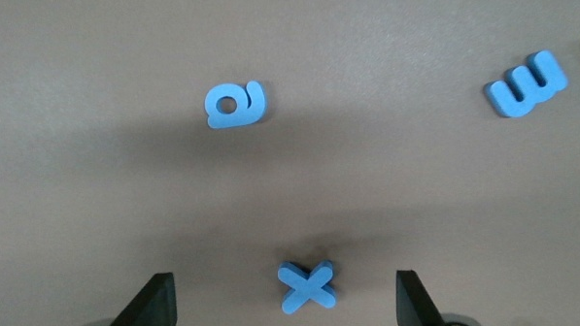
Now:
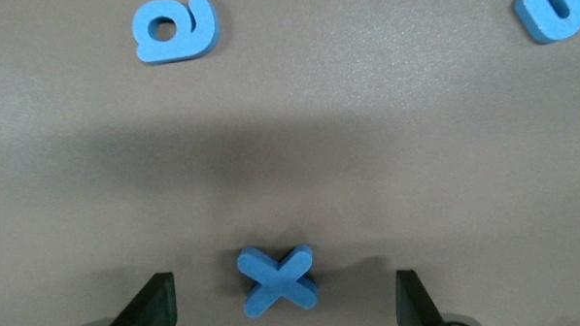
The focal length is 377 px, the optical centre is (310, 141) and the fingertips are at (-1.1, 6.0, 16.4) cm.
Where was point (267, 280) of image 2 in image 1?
[299, 286]
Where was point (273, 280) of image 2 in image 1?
[303, 287]
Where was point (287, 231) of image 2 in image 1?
[313, 250]
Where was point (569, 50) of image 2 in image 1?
[524, 124]
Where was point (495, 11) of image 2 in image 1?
[471, 93]
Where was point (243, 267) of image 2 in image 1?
[282, 277]
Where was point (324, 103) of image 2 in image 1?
[344, 157]
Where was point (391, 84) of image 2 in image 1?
[393, 144]
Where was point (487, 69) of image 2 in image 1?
[464, 134]
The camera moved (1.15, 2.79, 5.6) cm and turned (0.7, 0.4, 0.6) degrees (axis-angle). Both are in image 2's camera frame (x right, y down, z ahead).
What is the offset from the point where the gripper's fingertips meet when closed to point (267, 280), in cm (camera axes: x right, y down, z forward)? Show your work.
In image 1: (299, 286)
Lens distortion: small
Corrected for the turn = (299, 286) rotated by (-0.7, -0.4, -0.6) degrees = (298, 291)
Shift in x = 298 - 267 = 31 px
Pixels from centre = 298 - 310 = -12 px
Depth = (focal length · move right - pixels from centre · move ahead) / shift = (377 · 1.15 - (-12) · 5.6) / 31 = (433.55 - (-67.2)) / 31 = 500.75 / 31 = 16.2 cm
Right of the camera = (x - centre x) · depth / focal length = (267 - 310) · 16.2 / 377 = -1.8 cm
Down from the camera = (y - centre y) · depth / focal length = (280 - 141) · 16.2 / 377 = 6.0 cm
From the fingertips = (right, down, depth) - fingertips = (-1.8, 6.0, 16.2) - (-1.1, 6.0, 16.4) = (-0.7, 0.0, -0.2) cm
Between the fingers? yes
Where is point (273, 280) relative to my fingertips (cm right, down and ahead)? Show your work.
In image 1: (303, 287)
Lens distortion: small
Corrected for the turn = (303, 287) rotated by (-0.7, -0.4, -0.6) degrees = (302, 292)
Shift in x = 302 - 273 = 29 px
Pixels from centre = 302 - 310 = -8 px
Depth = (focal length · move right - pixels from centre · move ahead) / shift = (377 · 1.15 - (-8) · 5.6) / 29 = (433.55 - (-44.8)) / 29 = 478.35 / 29 = 16.5 cm
Right of the camera = (x - centre x) · depth / focal length = (273 - 310) · 16.5 / 377 = -1.6 cm
Down from the camera = (y - centre y) · depth / focal length = (280 - 141) · 16.5 / 377 = 6.1 cm
From the fingertips = (right, down, depth) - fingertips = (-1.6, 6.1, 16.5) - (-1.1, 6.0, 16.4) = (-0.5, 0.1, 0.1) cm
Between the fingers? yes
